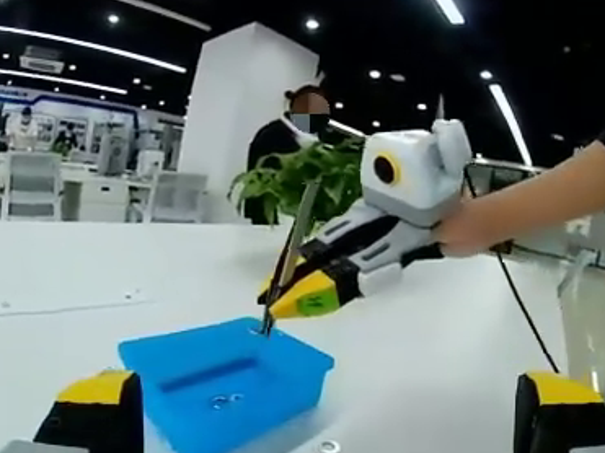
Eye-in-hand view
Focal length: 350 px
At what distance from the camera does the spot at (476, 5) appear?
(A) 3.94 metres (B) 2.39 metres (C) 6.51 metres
(B)
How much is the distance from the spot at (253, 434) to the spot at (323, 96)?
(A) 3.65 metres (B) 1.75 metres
(B)
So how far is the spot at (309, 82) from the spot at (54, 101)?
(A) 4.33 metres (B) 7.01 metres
(A)
